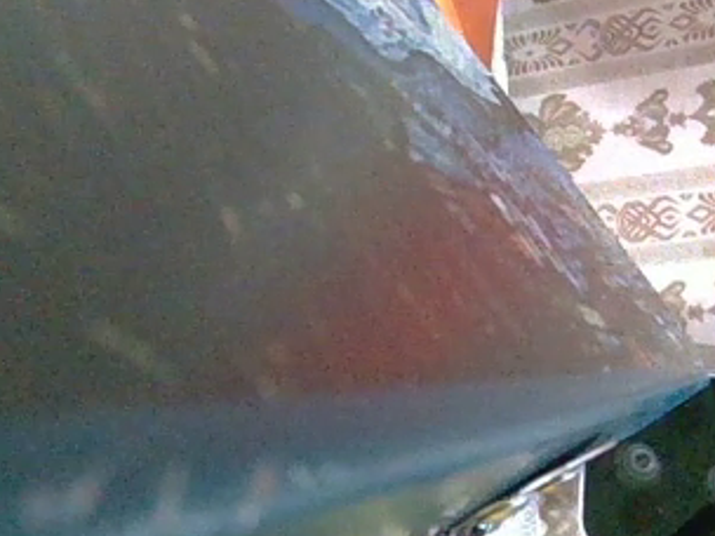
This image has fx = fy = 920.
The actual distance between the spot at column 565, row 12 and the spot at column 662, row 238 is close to 18.9 centimetres.
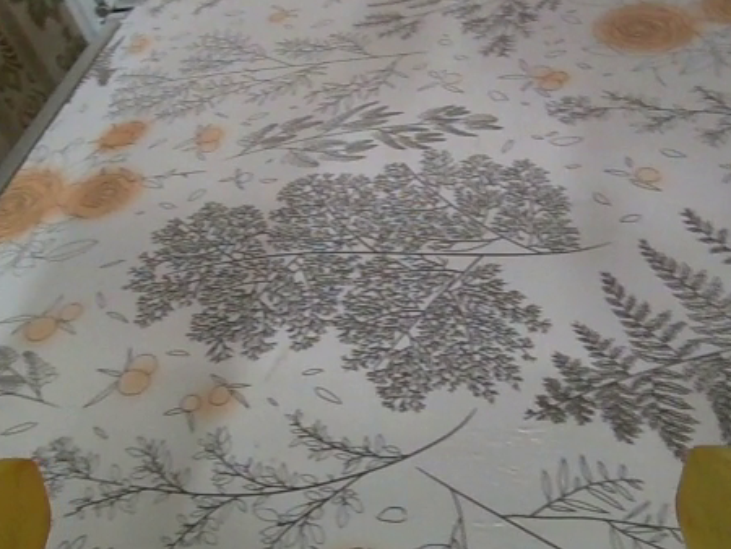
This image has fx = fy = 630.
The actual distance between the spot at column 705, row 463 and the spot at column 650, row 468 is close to 7.5 centimetres.
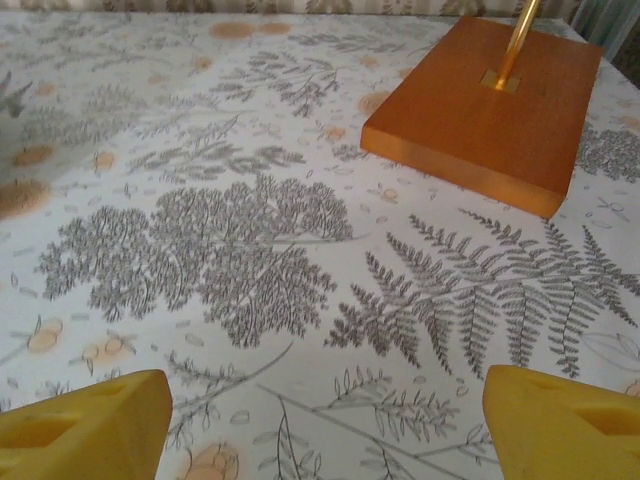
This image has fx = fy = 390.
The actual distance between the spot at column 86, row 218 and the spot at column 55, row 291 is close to 4.6 centimetres.
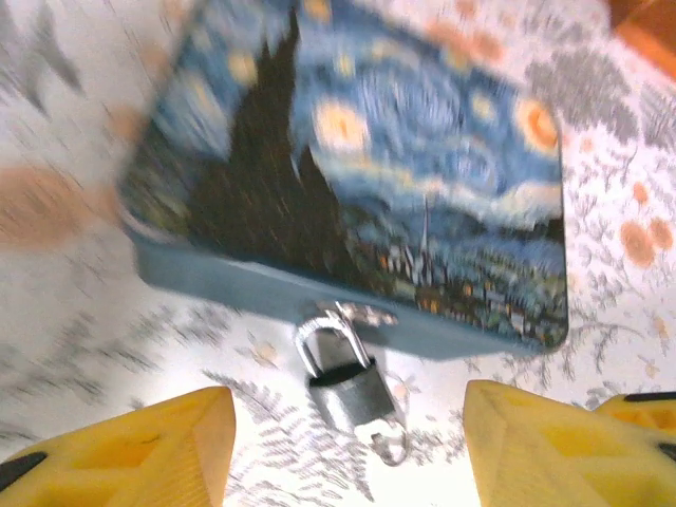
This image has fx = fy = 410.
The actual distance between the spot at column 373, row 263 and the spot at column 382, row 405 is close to 7.3 centimetres.
